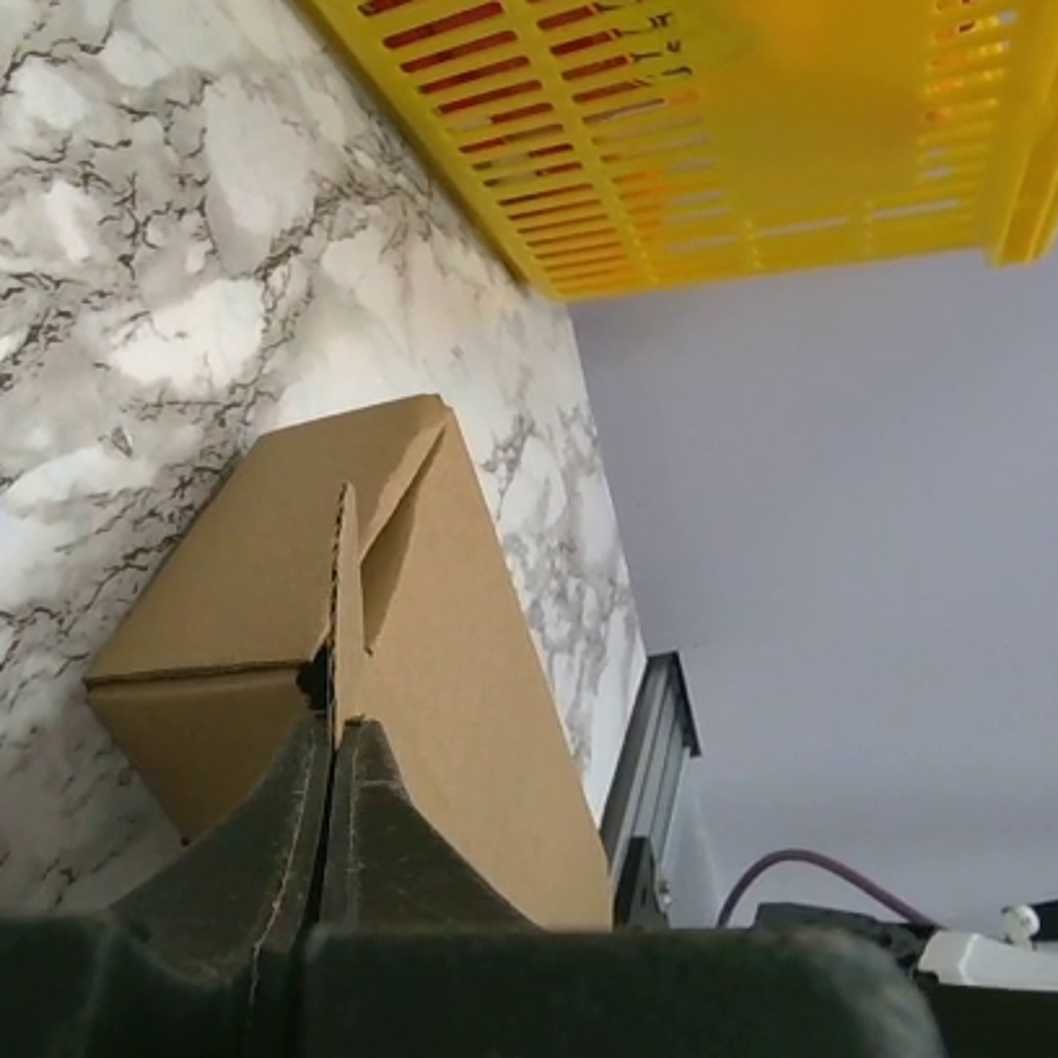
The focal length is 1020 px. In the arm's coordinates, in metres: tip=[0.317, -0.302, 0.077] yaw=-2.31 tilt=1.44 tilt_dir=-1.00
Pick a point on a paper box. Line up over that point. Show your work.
Paper box: at (442, 641)
Going straight down, the gripper lands at: (16, 786)
Offset right in the image ≈ 0.051 m
Offset up in the image ≈ 0.034 m
Image right, in the arm's axes = (cos(yaw), sin(yaw)) = (cos(-2.31), sin(-2.31)) = (-0.674, -0.739)
Image up, in the arm's axes = (-sin(yaw), cos(yaw)) = (0.739, -0.674)
Move = offset right * image right + offset up * image up = 0.051 * (-0.674, -0.739) + 0.034 * (0.739, -0.674) = (-0.009, -0.061) m
Goal = tip + move = (0.317, -0.302) + (-0.009, -0.061) = (0.308, -0.363) m
Distance to move = sqrt((-0.009)^2 + (-0.061)^2) = 0.062 m
Already lined up (within 0.02 m)? 0.062 >= 0.02, so no
